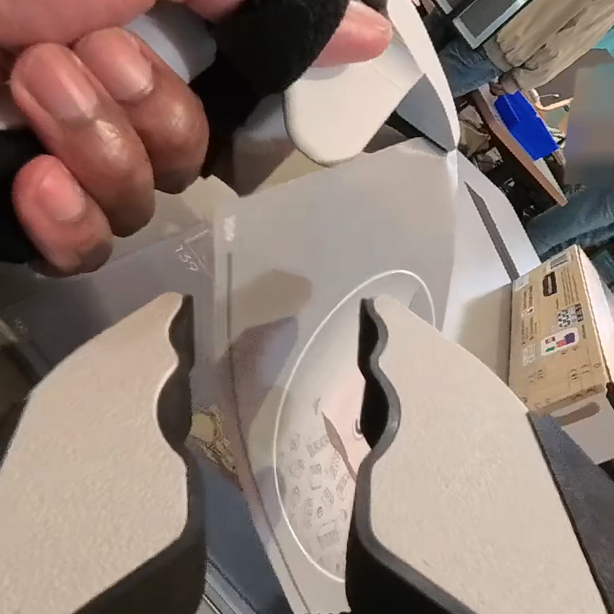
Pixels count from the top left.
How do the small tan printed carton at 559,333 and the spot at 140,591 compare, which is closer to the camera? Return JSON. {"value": "spot at 140,591"}
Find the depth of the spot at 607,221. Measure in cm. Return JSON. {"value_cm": 276.0}
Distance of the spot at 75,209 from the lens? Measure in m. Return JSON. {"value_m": 0.132}
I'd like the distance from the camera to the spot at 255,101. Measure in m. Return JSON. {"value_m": 0.186}
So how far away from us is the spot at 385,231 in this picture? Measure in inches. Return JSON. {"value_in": 7.1}
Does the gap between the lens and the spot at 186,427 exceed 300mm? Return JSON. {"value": false}
